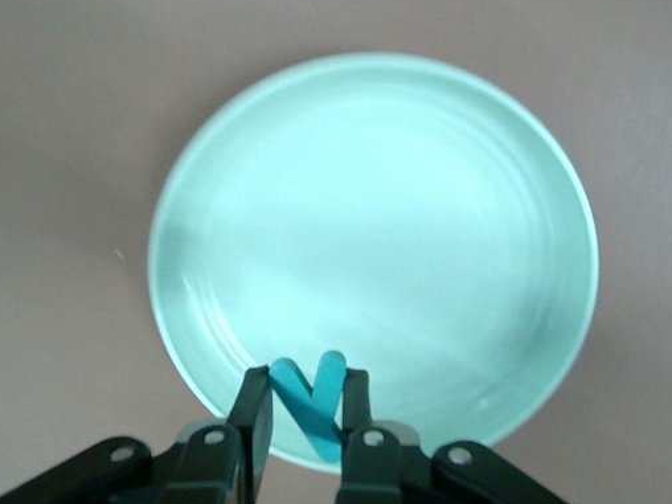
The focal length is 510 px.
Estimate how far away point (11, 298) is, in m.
0.26
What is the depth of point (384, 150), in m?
0.23
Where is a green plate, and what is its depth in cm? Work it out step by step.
Pixel: (373, 207)
Edge pixels: (157, 206), (597, 286)
Size in the image = √((597 − 157)² + (286 − 206)²) = 447 px
Physical size ≈ 19.5 cm
Distance from the camera = focal length × physical size ÷ size in the image = 510 × 19.5 ÷ 447 = 22.2 cm
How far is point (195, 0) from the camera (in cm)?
22.2
